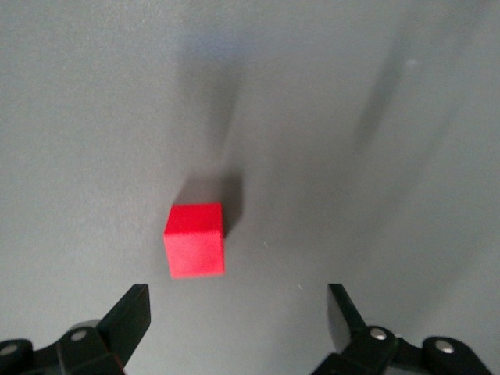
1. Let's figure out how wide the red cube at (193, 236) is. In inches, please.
1.4 inches
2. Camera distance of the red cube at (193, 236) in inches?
7.2 inches
